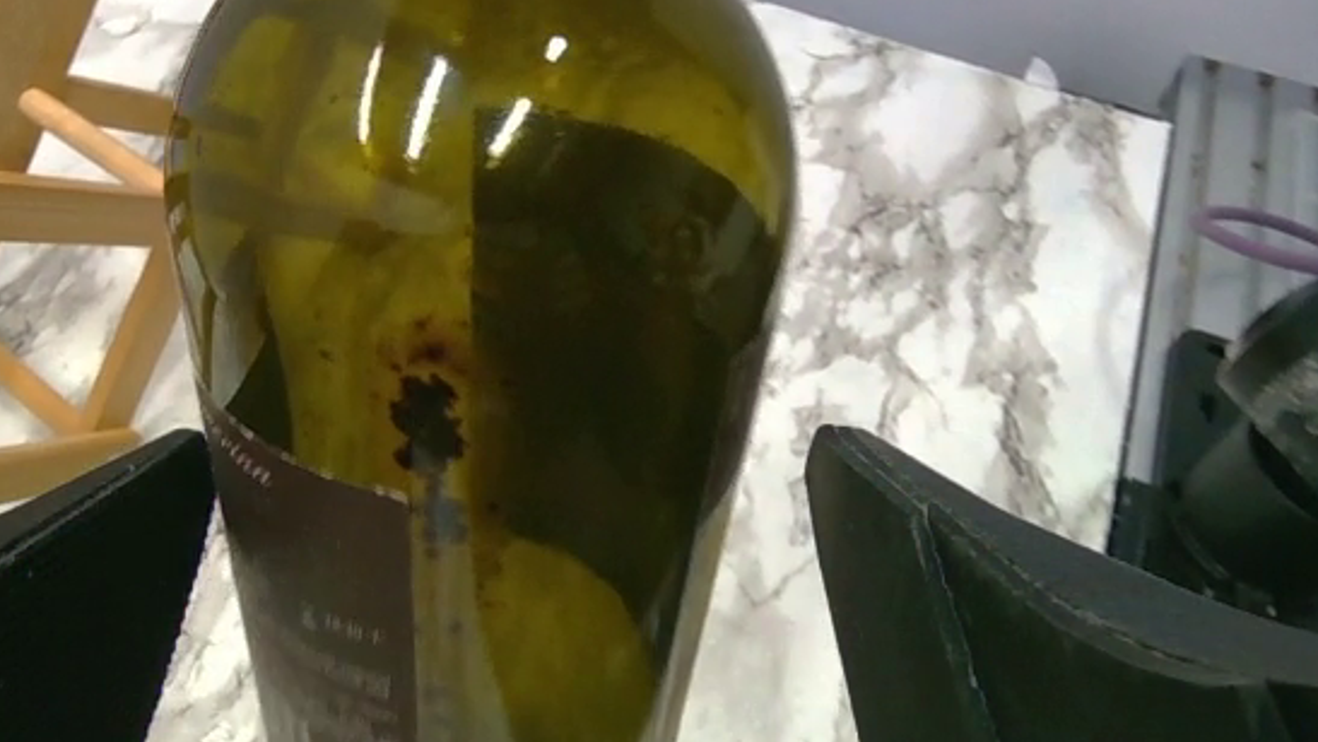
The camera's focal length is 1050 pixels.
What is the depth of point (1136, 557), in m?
0.408
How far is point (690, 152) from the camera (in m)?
0.100
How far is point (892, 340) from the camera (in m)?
0.476
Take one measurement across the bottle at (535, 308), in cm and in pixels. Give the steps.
True size ≈ 6.3 cm
Endpoints: (186, 308), (772, 308)
Apparent size = 772 - 186 = 586 px
